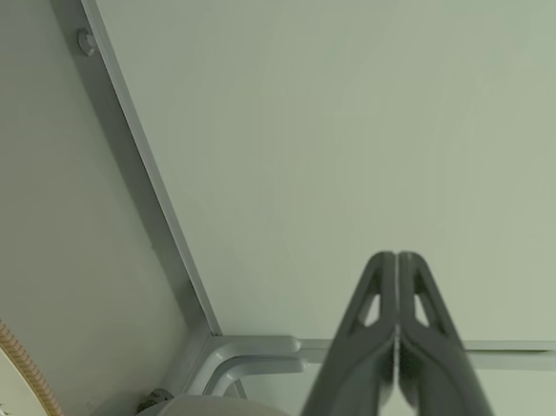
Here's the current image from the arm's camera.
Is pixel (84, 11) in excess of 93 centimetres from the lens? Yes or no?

no

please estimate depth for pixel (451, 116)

63.4 centimetres

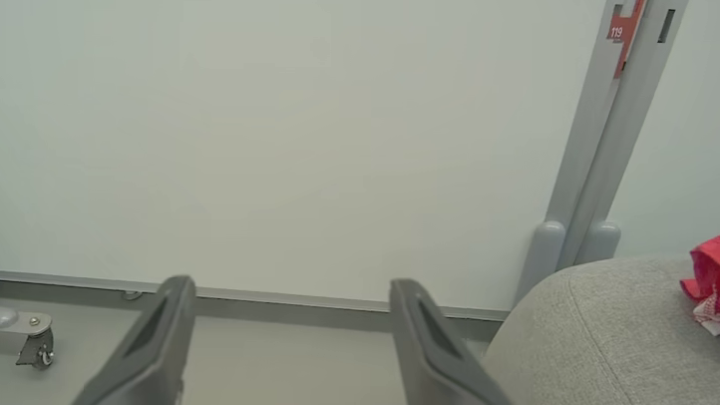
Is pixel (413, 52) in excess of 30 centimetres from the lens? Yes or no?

yes

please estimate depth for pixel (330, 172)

69.7 centimetres

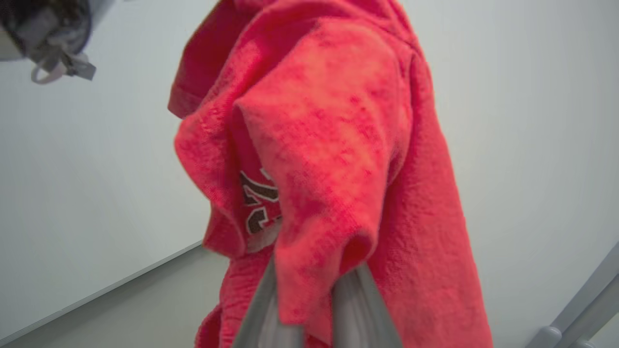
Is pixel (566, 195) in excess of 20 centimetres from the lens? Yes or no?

yes

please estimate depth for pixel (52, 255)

45.2 centimetres

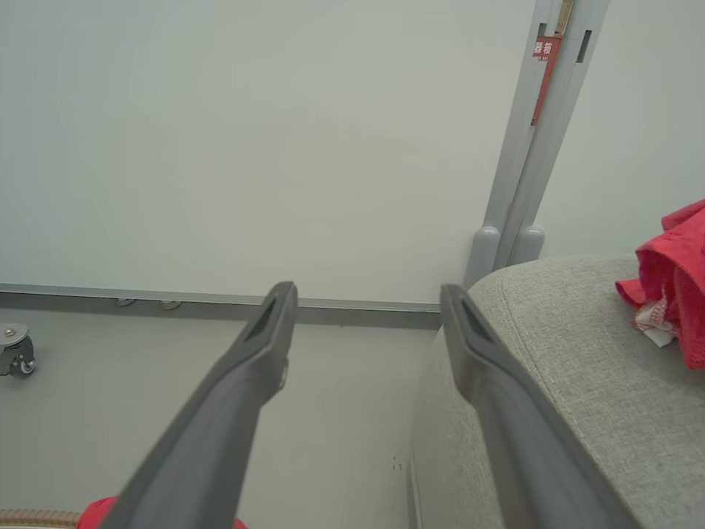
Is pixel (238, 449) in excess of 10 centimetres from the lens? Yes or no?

no

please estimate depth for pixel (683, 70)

44.3 centimetres

